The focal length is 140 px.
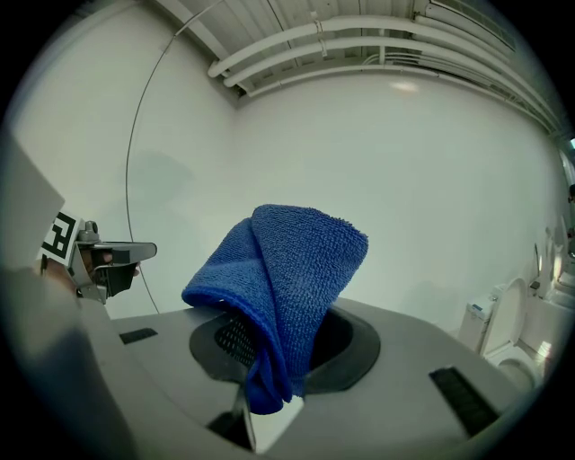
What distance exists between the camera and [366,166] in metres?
0.75

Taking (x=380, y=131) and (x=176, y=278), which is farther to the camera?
(x=380, y=131)

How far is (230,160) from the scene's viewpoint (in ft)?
3.39

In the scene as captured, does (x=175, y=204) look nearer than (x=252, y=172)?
Yes

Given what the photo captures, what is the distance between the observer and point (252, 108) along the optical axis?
3.376 ft

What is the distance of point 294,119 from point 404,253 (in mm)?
1247

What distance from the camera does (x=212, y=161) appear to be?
0.84 metres

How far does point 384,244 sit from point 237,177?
3.914 feet

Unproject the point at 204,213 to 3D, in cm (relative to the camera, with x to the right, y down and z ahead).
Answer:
(-53.6, -9.2, 78.0)

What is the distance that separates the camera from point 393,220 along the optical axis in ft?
2.31

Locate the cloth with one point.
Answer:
(280, 275)

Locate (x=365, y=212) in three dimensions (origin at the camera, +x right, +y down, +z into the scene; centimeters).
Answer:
(47.0, -9.4, 76.4)

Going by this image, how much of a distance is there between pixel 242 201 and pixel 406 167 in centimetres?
120.7

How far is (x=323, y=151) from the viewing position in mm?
840

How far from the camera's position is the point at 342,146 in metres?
0.80

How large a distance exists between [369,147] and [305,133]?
462 millimetres

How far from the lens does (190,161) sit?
67.1 cm

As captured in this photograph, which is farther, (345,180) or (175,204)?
(345,180)
